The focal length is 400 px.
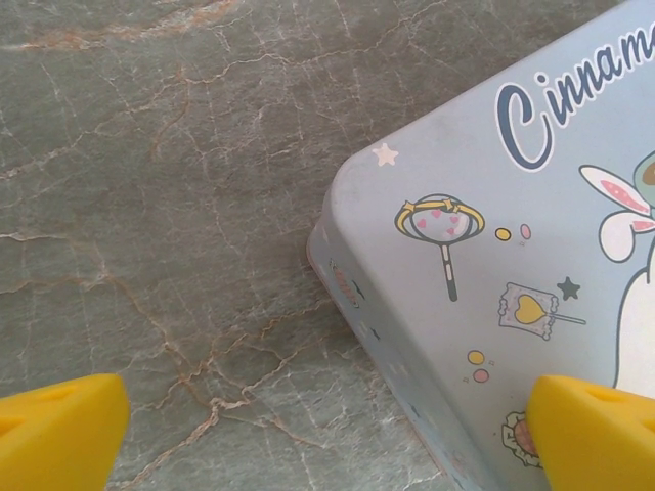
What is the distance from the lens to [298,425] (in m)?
0.155

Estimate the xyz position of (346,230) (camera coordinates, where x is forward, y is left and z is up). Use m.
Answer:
(0.096, -0.006, 0.004)

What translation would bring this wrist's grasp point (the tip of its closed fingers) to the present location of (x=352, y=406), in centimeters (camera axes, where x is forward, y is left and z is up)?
(6.5, -1.1, -2.9)

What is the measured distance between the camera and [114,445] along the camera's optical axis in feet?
0.296

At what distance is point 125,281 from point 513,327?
135mm

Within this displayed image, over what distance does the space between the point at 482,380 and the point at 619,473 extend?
3.0 centimetres

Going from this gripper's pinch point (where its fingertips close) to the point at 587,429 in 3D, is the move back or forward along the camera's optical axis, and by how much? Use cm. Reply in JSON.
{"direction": "back", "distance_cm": 1.9}

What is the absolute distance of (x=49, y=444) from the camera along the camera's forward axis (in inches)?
2.74

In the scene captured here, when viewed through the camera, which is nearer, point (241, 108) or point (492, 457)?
point (492, 457)

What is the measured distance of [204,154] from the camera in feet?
0.549

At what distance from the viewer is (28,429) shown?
0.219ft

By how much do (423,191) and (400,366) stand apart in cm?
5.2

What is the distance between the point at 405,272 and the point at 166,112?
128mm

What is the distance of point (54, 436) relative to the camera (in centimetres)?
7.1

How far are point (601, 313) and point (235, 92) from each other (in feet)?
0.509

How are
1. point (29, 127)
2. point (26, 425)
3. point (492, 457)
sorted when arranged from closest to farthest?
point (26, 425) < point (492, 457) < point (29, 127)

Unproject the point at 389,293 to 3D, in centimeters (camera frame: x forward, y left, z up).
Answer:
(9.5, -1.6, -1.1)

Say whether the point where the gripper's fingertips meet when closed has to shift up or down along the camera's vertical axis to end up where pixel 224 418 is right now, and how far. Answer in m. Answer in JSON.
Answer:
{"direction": "down", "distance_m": 0.030}

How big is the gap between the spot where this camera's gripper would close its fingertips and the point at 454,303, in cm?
3.7

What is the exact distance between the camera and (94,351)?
14.9cm

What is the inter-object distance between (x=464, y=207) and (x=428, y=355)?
0.037 metres

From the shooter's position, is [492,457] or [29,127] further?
[29,127]

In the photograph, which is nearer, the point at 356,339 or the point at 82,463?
the point at 82,463

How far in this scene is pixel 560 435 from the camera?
83 millimetres

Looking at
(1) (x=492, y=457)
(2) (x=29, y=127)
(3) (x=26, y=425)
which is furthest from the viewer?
(2) (x=29, y=127)

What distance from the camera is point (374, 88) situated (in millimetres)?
185

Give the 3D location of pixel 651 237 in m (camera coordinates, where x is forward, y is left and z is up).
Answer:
(0.105, -0.087, 0.002)
